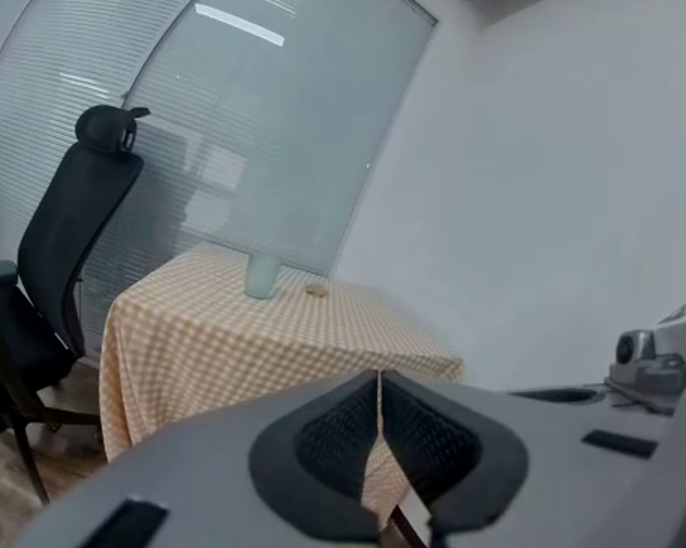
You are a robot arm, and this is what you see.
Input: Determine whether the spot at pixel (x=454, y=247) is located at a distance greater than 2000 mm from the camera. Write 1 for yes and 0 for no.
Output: 0
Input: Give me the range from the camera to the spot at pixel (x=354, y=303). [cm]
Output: 77.2 cm
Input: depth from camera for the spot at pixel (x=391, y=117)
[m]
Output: 0.925 m
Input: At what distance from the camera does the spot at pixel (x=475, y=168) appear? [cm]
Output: 63.8 cm
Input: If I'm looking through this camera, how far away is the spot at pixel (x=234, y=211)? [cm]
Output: 85.6 cm
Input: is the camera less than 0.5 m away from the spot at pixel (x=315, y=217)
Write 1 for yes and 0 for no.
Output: 0
